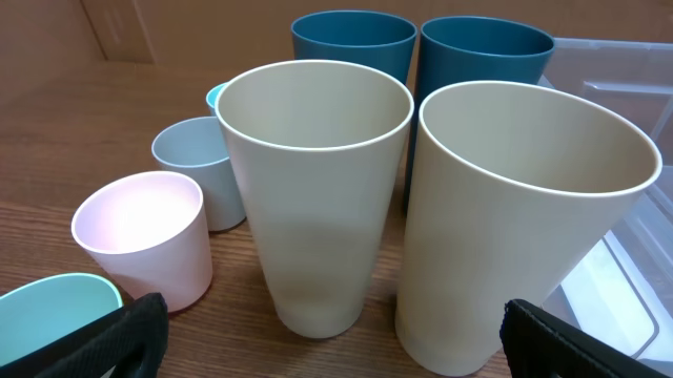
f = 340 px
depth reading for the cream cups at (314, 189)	5.3 inches
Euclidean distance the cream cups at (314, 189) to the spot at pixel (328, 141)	3.2 inches
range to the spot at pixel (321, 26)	10.5 inches
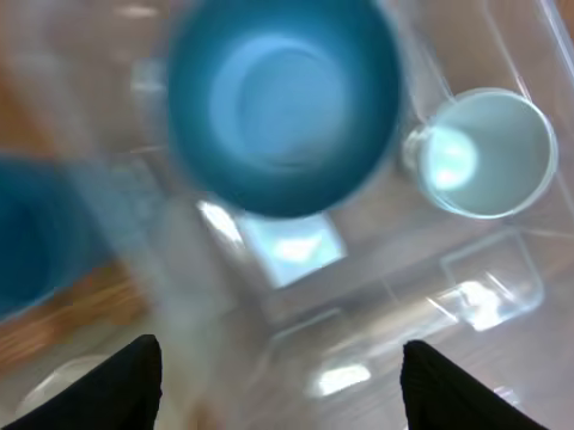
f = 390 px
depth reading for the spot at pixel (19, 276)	8.7 inches
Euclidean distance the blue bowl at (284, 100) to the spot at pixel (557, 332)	12.7 inches
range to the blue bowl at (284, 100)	12.3 inches
